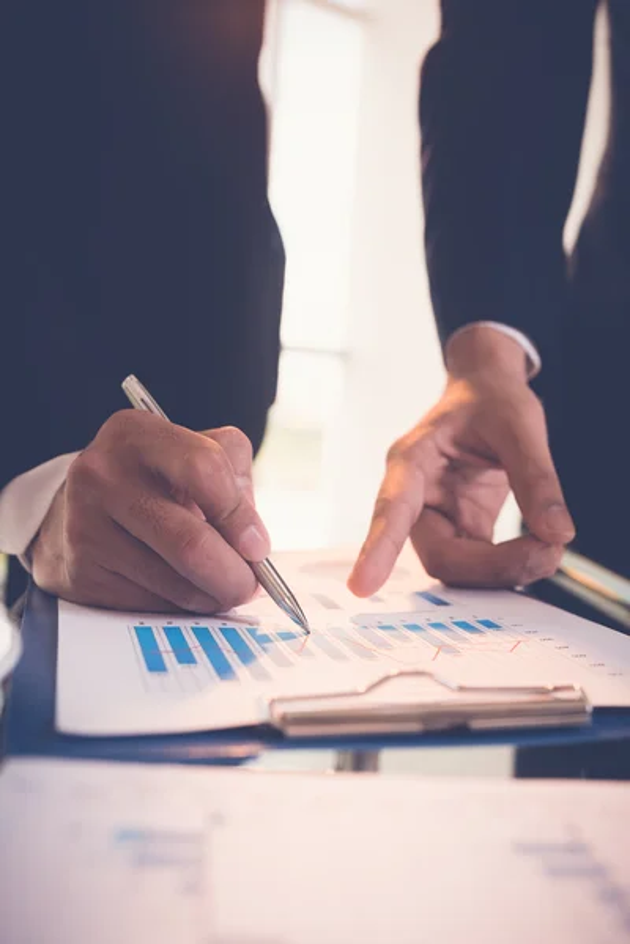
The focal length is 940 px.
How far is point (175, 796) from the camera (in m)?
0.260
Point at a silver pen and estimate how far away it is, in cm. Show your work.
Location: (259, 567)
Endpoints: (126, 378), (306, 630)
Apparent size = sqrt((306 - 126)^2 + (630 - 378)^2) = 310 px
Actual size ≈ 14.0 cm
Depth = focal length * actual size / apparent size = 940 * 14.0 / 310 = 42.5 cm
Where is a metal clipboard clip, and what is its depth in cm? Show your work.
Location: (429, 710)
Endpoints: (271, 713), (589, 704)
Apparent size = sqrt((589 - 271)^2 + (713 - 704)^2) = 318 px
Actual size ≈ 10.8 cm
Depth = focal length * actual size / apparent size = 940 * 10.8 / 318 = 31.9 cm
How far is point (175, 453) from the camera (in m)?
0.416
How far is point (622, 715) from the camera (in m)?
0.342
